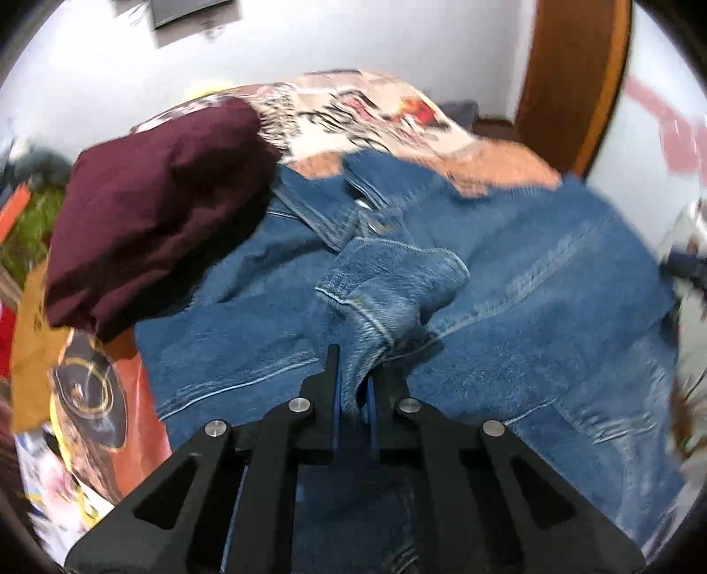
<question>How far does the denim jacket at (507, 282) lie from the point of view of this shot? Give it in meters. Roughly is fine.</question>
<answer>0.19</answer>
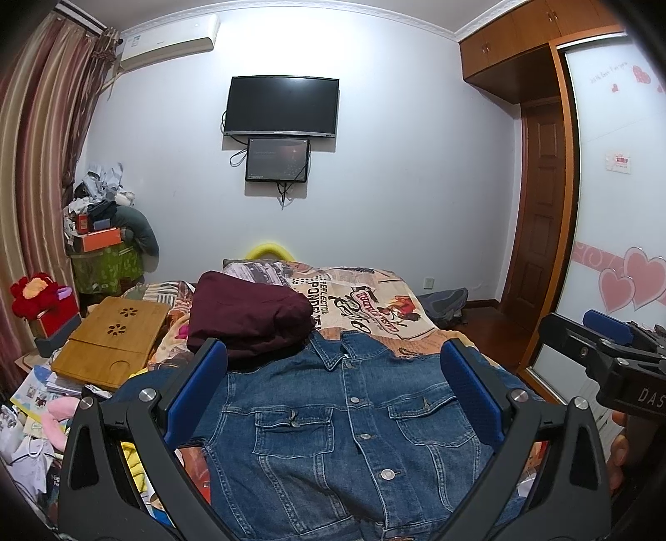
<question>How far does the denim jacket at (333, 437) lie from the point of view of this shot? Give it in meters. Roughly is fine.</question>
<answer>0.32</answer>
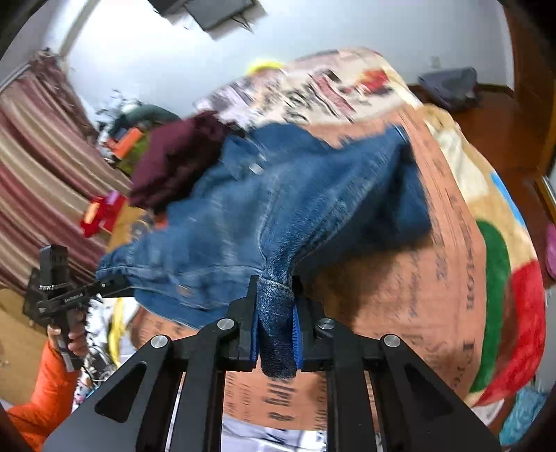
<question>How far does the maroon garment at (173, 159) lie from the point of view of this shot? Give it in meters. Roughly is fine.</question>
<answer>0.39</answer>
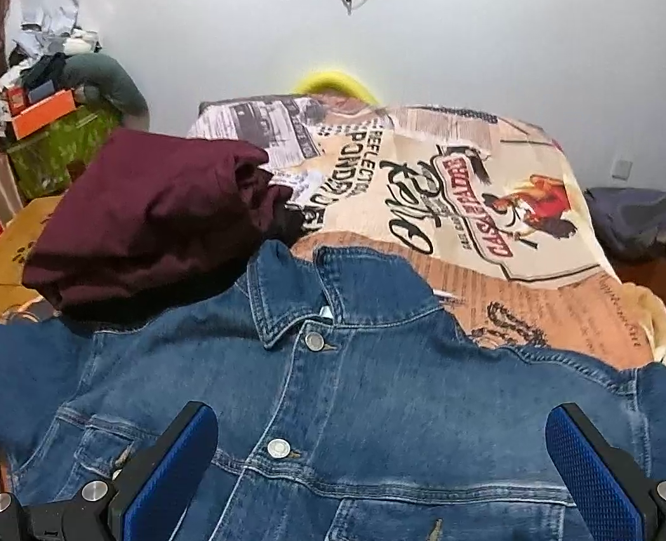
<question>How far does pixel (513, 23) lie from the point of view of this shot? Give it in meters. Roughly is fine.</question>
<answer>1.06</answer>
